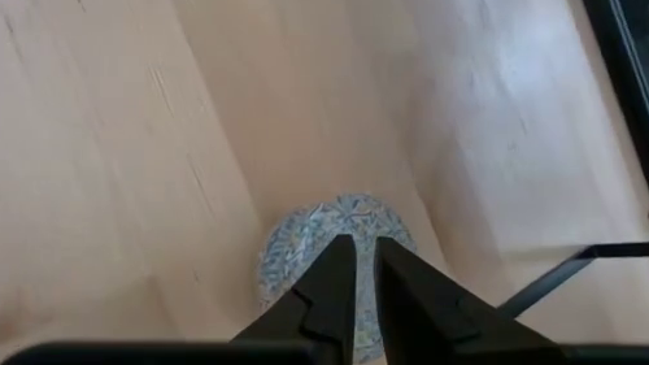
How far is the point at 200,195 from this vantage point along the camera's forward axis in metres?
0.166

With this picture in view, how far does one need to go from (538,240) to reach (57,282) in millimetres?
272

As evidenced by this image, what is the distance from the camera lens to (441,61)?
0.851ft

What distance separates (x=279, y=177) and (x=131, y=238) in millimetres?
64

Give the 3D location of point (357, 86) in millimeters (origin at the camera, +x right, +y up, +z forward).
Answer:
(17, 50, 219)

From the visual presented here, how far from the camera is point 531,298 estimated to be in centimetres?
26.7

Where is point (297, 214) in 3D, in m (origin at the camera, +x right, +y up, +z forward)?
(-0.011, -0.013, 0.176)

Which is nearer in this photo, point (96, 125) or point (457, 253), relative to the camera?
point (96, 125)

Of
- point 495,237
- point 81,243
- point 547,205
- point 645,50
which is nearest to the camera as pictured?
point 81,243

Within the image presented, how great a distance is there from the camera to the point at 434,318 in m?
0.066

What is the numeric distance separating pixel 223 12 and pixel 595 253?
31.3 centimetres

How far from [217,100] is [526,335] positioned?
0.149 m

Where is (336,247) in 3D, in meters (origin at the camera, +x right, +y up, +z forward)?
(0.003, -0.015, 0.097)

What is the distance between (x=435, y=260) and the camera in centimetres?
22.7

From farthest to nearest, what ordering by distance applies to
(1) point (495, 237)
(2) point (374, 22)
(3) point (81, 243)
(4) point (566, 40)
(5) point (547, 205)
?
(4) point (566, 40) > (5) point (547, 205) > (1) point (495, 237) > (2) point (374, 22) > (3) point (81, 243)

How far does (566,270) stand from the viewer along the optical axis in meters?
0.294

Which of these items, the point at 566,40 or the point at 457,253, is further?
the point at 566,40

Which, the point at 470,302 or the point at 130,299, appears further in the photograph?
the point at 130,299

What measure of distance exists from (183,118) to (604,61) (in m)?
0.392

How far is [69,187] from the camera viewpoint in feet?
0.467

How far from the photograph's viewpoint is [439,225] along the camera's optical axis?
0.766 ft

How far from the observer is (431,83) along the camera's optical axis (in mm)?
251

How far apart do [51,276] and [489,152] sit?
241 mm
